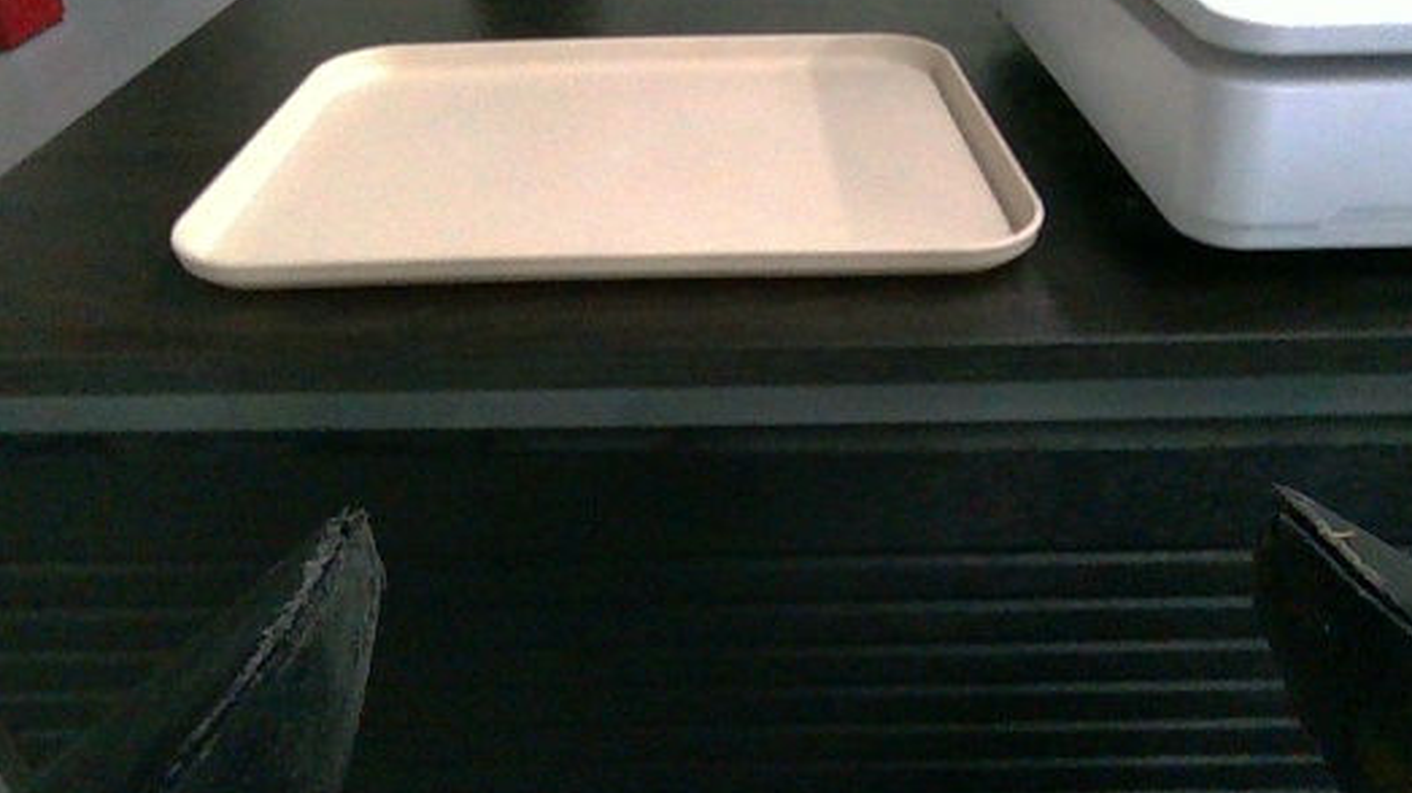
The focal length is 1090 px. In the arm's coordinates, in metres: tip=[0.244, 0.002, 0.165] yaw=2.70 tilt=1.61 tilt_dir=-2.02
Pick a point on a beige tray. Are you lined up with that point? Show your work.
Beige tray: at (746, 152)
Where the gripper would land if lowered vertically: below the picture
Offset right in the picture ≈ 0.008 m
Offset up in the picture ≈ 0.350 m
Picture right, in the arm's axes = (cos(yaw), sin(yaw)) = (cos(2.70), sin(2.70)) = (-0.904, 0.427)
Picture up, in the arm's axes = (-sin(yaw), cos(yaw)) = (-0.427, -0.904)
Move = offset right · picture right + offset up · picture up = 0.008 · (-0.904, 0.427) + 0.350 · (-0.427, -0.904) = (-0.157, -0.313) m
Target = tip + move = (0.244, 0.002) + (-0.157, -0.313) = (0.087, -0.311) m
Length of the move = √((-0.157)² + (-0.313)²) = 0.350 m
Lined up (within 0.02 m)? 0.350 ≥ 0.02, so no
